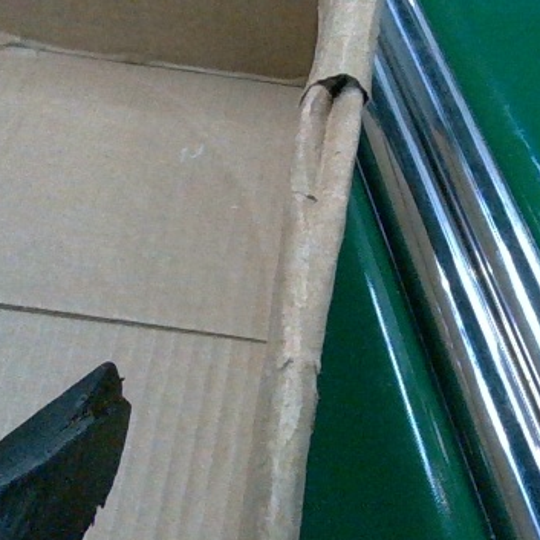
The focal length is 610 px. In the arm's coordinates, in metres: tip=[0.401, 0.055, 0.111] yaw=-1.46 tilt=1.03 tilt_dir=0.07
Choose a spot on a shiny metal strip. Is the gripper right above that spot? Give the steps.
Shiny metal strip: pixel (479, 370)
Going straight down, the gripper lands at: (316, 500)
Offset right in the image ~ 0.074 m
Offset up in the image ~ 0.056 m
Image right, in the arm's axes = (cos(yaw), sin(yaw)) = (cos(-1.46), sin(-1.46)) = (0.111, -0.994)
Image up, in the arm's axes = (-sin(yaw), cos(yaw)) = (0.994, 0.111)
Move = offset right * image right + offset up * image up = 0.074 * (0.111, -0.994) + 0.056 * (0.994, 0.111) = (0.064, -0.067) m
Target = tip + move = (0.401, 0.055) + (0.064, -0.067) = (0.465, -0.012) m
Distance to move = sqrt(0.064**2 + (-0.067)**2) = 0.093 m
Lined up (within 0.02 m)? 0.093 >= 0.02, so no
